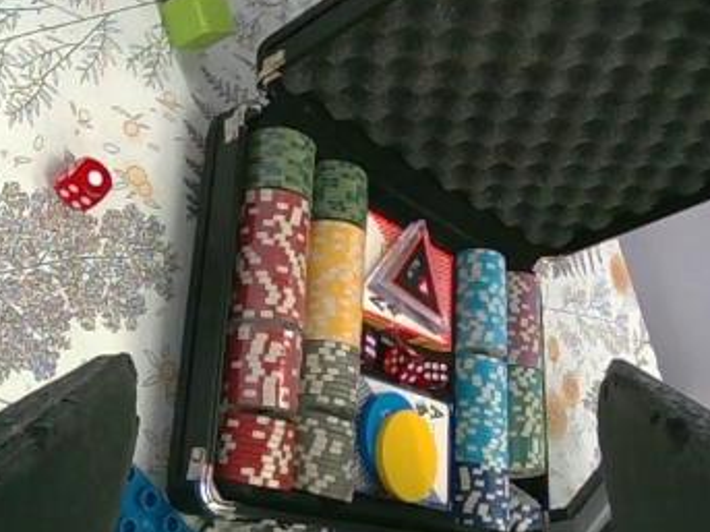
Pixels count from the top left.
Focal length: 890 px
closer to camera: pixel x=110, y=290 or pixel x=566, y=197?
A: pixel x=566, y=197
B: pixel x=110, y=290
B: pixel x=110, y=290
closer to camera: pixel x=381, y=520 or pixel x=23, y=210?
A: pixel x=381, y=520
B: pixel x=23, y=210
B: pixel x=23, y=210
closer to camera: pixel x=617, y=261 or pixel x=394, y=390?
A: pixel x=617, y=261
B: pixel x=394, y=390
B: pixel x=394, y=390
